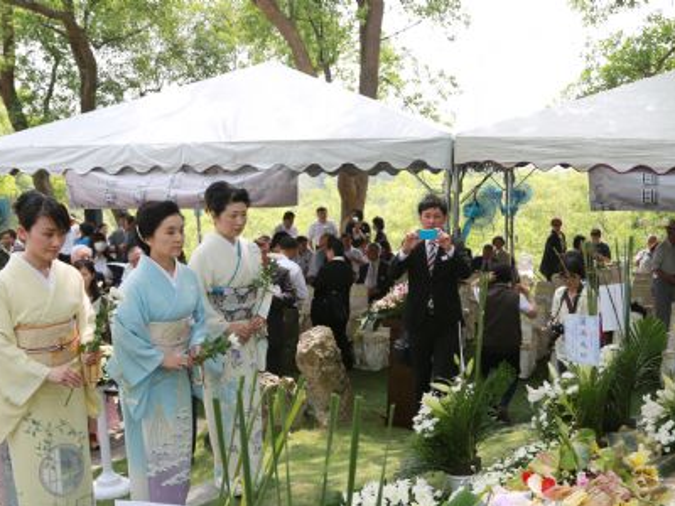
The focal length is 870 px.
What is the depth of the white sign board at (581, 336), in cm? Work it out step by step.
Opposite edges: (581, 314), (581, 365)
True size ≈ 22.4 cm
Apparent size = 365 - 314 = 51 px
Depth = focal length * true size / apparent size = 870 * 22.4 / 51 = 382.1 cm
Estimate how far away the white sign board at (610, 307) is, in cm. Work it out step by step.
Opposite edges: (609, 283), (615, 333)
True size ≈ 23.9 cm
Apparent size = sqrt((615 - 609)^2 + (333 - 283)^2) = 50 px
Depth = focal length * true size / apparent size = 870 * 23.9 / 50 = 415.9 cm
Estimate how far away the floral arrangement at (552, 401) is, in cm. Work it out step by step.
Opposite edges: (551, 369), (551, 441)
True size ≈ 32.3 cm
Apparent size = 441 - 369 = 72 px
Depth = focal length * true size / apparent size = 870 * 32.3 / 72 = 390.3 cm
